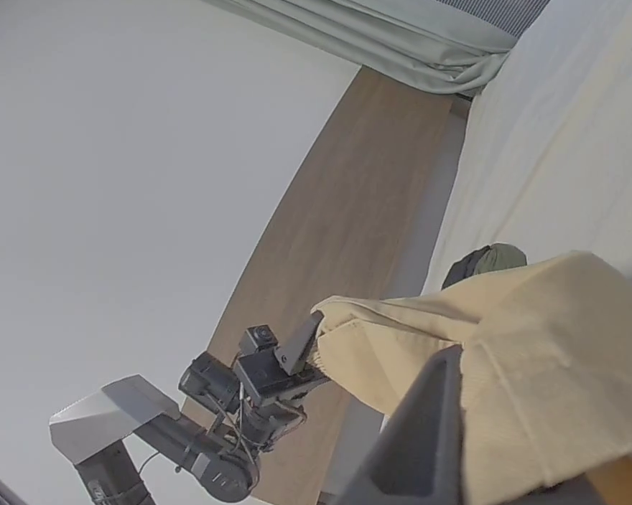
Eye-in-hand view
range the surface at x=252, y=187 to the surface at x=360, y=153: 36 cm
camera-to-surface at x=574, y=140 distance: 45 cm
the surface at x=360, y=153 depth: 122 cm
farther target (the surface at x=357, y=69, the surface at x=523, y=77): The surface at x=357, y=69
depth of the surface at x=428, y=189: 118 cm
the surface at x=245, y=375 distance from lens: 39 cm
straight-line distance the surface at x=245, y=375 to the surface at x=357, y=69: 126 cm
